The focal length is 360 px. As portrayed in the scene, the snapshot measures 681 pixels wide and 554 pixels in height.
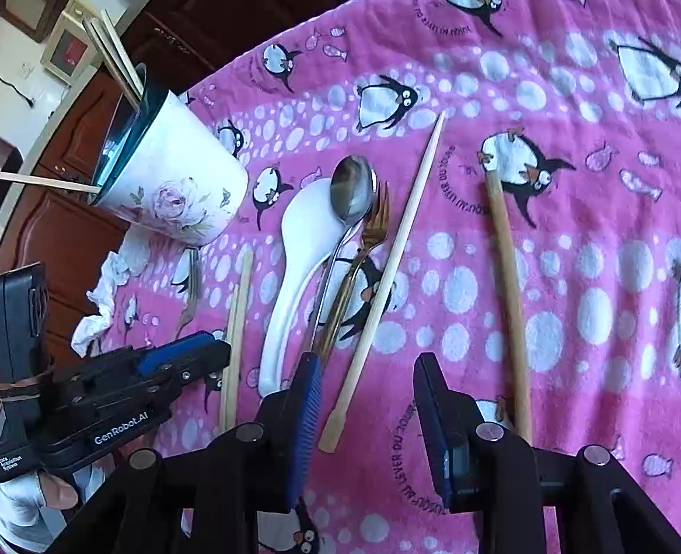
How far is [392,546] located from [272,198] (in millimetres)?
245

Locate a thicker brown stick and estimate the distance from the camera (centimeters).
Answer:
(507, 297), 14.4 centimeters

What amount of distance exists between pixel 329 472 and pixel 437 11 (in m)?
0.296

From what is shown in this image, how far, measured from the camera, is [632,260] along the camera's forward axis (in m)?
0.114

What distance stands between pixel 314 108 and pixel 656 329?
0.292m

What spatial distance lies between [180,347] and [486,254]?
20.1 cm

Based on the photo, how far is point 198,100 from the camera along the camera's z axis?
1.279ft

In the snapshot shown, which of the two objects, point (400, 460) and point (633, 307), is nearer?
point (633, 307)

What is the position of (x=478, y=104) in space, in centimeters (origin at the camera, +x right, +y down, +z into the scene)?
(8.4, -10.7, 19.2)

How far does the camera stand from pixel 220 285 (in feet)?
0.901

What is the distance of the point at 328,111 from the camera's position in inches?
10.89

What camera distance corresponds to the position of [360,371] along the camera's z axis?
0.572 ft

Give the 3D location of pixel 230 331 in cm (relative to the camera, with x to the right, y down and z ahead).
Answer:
(-7.8, 3.9, 24.5)

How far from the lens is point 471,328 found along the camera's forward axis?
0.150m

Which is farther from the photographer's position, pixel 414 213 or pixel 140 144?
pixel 140 144

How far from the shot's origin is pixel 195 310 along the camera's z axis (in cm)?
28.3

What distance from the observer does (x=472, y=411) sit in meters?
0.085

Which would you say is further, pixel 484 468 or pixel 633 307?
pixel 633 307

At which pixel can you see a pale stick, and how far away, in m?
(388,285), 0.182 m
